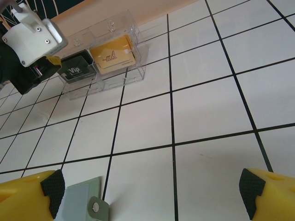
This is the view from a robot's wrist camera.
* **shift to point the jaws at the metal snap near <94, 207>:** 59 millimeters to the left, 108 millimeters down.
